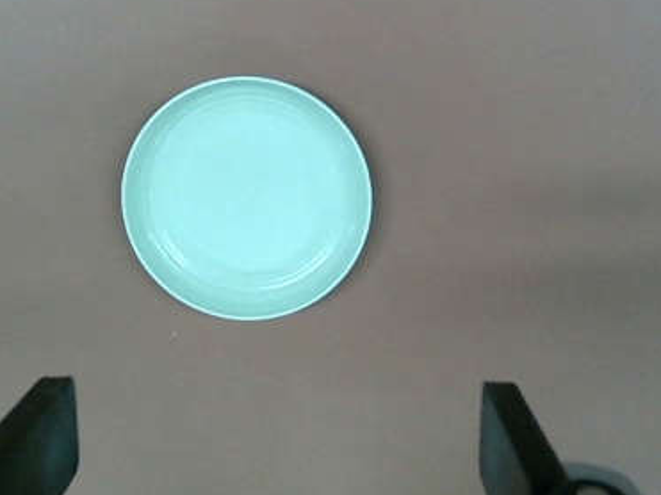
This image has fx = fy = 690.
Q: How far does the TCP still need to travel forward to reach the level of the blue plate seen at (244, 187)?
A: 402 millimetres
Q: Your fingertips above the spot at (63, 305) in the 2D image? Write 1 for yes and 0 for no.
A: 0
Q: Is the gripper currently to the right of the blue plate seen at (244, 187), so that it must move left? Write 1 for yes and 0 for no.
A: 1
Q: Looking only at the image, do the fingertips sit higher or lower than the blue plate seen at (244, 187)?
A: lower
